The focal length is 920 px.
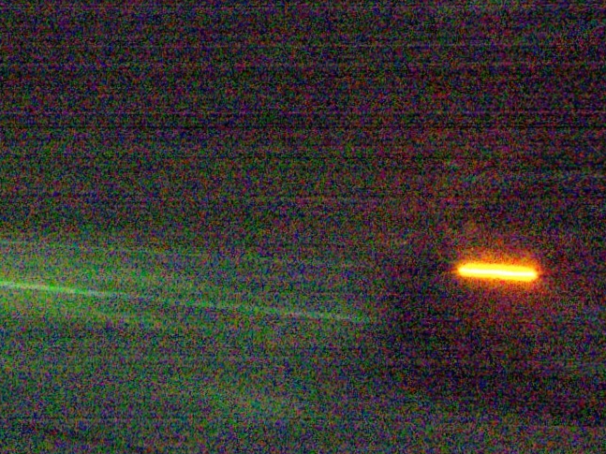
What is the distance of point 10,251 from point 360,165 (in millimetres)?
7676

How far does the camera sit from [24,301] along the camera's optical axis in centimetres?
886

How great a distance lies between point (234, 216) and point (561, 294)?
8998 millimetres

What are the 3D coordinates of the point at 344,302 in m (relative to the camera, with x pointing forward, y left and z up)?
(9.40, -0.36, -0.71)

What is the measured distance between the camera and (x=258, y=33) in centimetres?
2405

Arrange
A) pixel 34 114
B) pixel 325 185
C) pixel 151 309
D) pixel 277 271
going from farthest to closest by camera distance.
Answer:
1. pixel 34 114
2. pixel 325 185
3. pixel 277 271
4. pixel 151 309

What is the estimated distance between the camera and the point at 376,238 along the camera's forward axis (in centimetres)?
1365

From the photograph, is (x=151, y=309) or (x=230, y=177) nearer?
(x=151, y=309)

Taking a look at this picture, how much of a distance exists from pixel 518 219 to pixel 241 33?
1914 cm

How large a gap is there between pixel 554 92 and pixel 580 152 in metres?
0.35

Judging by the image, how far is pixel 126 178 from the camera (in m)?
19.6

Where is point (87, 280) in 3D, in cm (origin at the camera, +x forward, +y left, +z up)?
(1043, 248, -61)

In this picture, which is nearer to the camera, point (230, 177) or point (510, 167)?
point (510, 167)

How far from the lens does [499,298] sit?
571 cm

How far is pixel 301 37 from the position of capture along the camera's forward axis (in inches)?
866

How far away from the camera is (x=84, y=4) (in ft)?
83.8

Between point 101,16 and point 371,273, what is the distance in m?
16.4

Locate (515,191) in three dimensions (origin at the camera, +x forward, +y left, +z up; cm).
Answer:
(585, -124, 22)

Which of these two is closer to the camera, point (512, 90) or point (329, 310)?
point (512, 90)

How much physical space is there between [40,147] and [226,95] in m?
5.26

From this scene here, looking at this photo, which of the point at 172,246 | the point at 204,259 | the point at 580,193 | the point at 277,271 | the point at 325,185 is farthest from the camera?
the point at 325,185

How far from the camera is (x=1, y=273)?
10.8m

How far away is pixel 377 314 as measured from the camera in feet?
28.9
